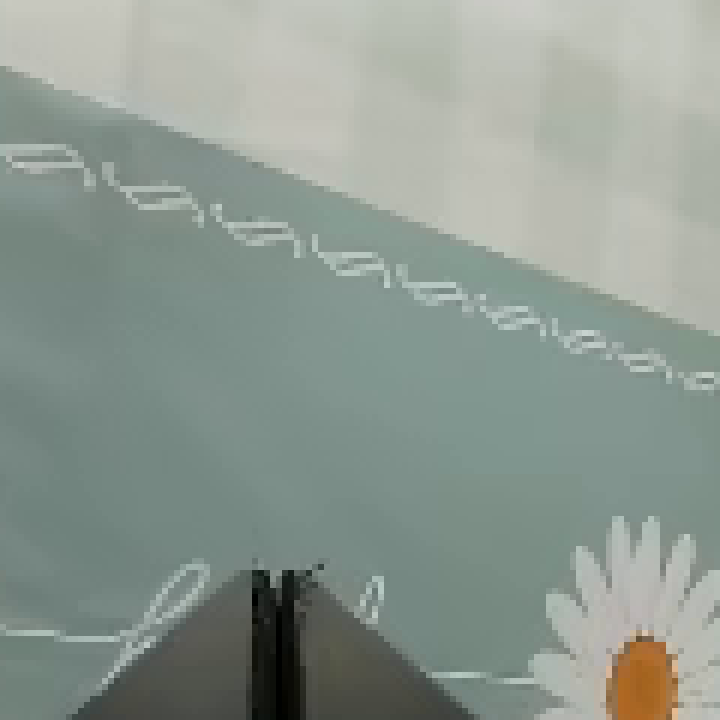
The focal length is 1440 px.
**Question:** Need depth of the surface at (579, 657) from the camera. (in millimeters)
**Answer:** 476 millimeters

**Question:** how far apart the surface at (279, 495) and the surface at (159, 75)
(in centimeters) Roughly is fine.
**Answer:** 12 centimeters

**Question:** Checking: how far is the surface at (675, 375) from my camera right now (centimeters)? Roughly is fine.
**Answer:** 52 centimeters

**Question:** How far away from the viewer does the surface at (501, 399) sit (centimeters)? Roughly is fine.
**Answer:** 46 centimeters

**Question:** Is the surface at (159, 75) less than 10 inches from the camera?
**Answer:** no

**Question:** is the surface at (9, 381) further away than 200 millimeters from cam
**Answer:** yes

